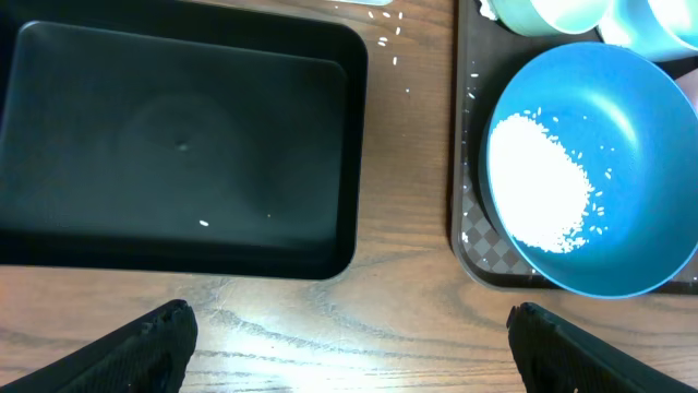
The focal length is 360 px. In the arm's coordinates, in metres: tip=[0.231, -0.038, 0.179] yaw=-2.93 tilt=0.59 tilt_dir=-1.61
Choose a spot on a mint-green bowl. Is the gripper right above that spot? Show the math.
Mint-green bowl: pixel (537, 18)
Going straight down, the gripper lands at: (310, 268)
Gap right in the image ~ 0.164 m
Gap up in the image ~ 0.193 m
Image right, in the arm's axes = (cos(yaw), sin(yaw)) = (cos(-2.93), sin(-2.93)) = (-0.978, -0.210)
Image up, in the arm's axes = (-sin(yaw), cos(yaw)) = (0.210, -0.978)
Move = gap right * image right + gap up * image up = 0.164 * (-0.978, -0.210) + 0.193 * (0.210, -0.978) = (-0.120, -0.223) m
Target = tip + move = (0.231, -0.038) + (-0.120, -0.223) = (0.111, -0.261) m
Length of the move = sqrt((-0.120)**2 + (-0.223)**2) = 0.253 m
Lined up (within 0.02 m)? 0.253 >= 0.02, so no
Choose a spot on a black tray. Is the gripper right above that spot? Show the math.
Black tray: pixel (182, 104)
Going straight down, the gripper lands at: (310, 268)
Gap right in the image ~ -0.102 m
Gap up in the image ~ 0.122 m
Image right, in the arm's axes = (cos(yaw), sin(yaw)) = (cos(-2.93), sin(-2.93)) = (-0.978, -0.210)
Image up, in the arm's axes = (-sin(yaw), cos(yaw)) = (0.210, -0.978)
Move = gap right * image right + gap up * image up = -0.102 * (-0.978, -0.210) + 0.122 * (0.210, -0.978) = (0.125, -0.098) m
Target = tip + move = (0.231, -0.038) + (0.125, -0.098) = (0.356, -0.136) m
Length of the move = sqrt(0.125**2 + (-0.098)**2) = 0.159 m
Lined up (within 0.02 m)? 0.159 >= 0.02, so no
